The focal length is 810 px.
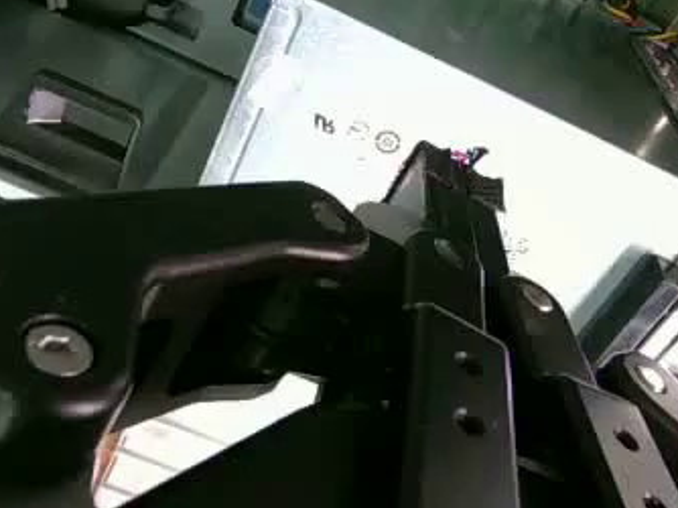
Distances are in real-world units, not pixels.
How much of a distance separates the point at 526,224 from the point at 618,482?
141mm

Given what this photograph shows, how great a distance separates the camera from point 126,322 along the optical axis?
0.080m

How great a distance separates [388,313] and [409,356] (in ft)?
0.059

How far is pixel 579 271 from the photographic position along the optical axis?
22.5 centimetres

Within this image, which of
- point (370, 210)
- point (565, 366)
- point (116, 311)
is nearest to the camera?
point (116, 311)

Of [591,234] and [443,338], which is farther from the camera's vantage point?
[591,234]

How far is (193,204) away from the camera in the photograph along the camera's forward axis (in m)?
0.104

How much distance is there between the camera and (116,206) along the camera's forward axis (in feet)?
0.316

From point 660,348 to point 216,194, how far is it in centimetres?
15.9

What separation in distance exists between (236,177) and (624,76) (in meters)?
0.137

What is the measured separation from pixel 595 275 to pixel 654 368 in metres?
0.108

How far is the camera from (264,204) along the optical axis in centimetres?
11.0

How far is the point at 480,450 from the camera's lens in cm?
8.0

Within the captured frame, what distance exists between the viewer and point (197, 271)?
3.71 inches

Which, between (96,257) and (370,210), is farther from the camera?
(370,210)

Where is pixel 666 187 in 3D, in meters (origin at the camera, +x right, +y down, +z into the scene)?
(0.087, -0.017, 0.207)

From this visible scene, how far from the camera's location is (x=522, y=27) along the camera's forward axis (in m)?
0.254

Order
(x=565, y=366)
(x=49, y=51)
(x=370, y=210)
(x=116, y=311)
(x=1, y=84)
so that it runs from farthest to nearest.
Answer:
(x=49, y=51)
(x=1, y=84)
(x=370, y=210)
(x=565, y=366)
(x=116, y=311)

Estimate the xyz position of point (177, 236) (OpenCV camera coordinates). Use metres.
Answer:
(-0.019, -0.002, 0.096)

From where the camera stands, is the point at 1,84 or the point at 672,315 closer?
the point at 672,315

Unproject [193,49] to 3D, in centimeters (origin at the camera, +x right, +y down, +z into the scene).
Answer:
(-6.4, -9.0, 35.7)

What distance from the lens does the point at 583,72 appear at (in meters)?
0.245

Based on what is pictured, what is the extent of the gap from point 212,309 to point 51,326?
0.028 metres
